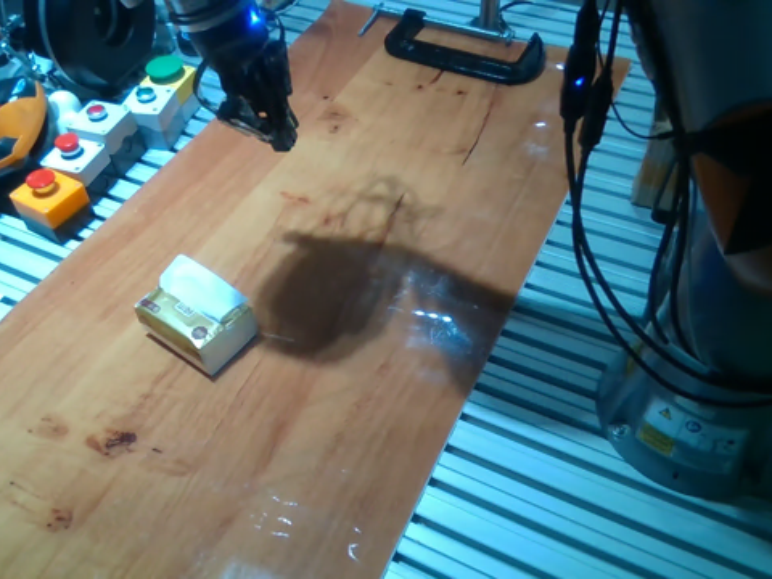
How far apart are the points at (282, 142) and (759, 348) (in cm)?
52.8
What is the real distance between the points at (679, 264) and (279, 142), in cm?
44.0
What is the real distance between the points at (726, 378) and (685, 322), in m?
0.060
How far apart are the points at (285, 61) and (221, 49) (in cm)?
11.2
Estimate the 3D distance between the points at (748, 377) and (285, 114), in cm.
54.0
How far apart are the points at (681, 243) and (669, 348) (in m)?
0.102
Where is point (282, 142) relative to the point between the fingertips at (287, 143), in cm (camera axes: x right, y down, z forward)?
-0.3, 0.2, -1.9
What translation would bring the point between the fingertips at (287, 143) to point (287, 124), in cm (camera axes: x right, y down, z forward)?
0.2, -1.9, -1.6
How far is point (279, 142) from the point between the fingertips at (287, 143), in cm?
2.6
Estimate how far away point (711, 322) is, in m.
0.666
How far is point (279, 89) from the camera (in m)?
0.806
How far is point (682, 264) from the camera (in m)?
0.696
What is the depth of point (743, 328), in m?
0.655
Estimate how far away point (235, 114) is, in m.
0.751
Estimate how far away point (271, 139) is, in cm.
82.8
